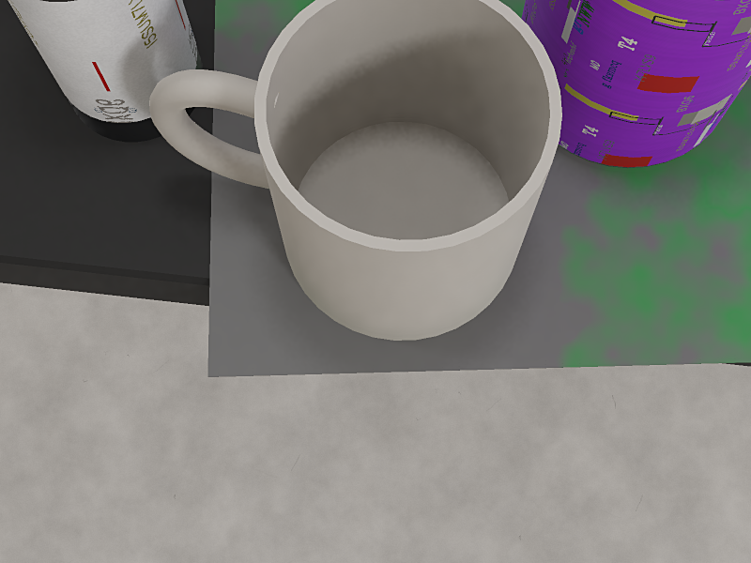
[request] which one closer to camera, the mug at (389,153) or the surface at (17,401)?
A) the surface at (17,401) B) the mug at (389,153)
[reply] B
[request] Work out whether the surface at (496,1) or the surface at (455,99) is the more distant one.
A) the surface at (496,1) B) the surface at (455,99)
[reply] B
[request] How far off is the surface at (535,2) from whoever took this picture?
A) 32 centimetres B) 18 centimetres
[reply] A
[request] Please compare the surface at (739,390) and the surface at (543,5) and say which is nearer to the camera.
A) the surface at (543,5) B) the surface at (739,390)
[reply] A
[request] Tell me the distance from the viewpoint to the surface at (353,16).
A) 45 centimetres B) 29 centimetres C) 19 centimetres
[reply] B
[request] Quick check: how far is the surface at (543,5) from the mug at (389,153)?
A) 13 centimetres B) 7 centimetres C) 22 centimetres D) 39 centimetres
[reply] B
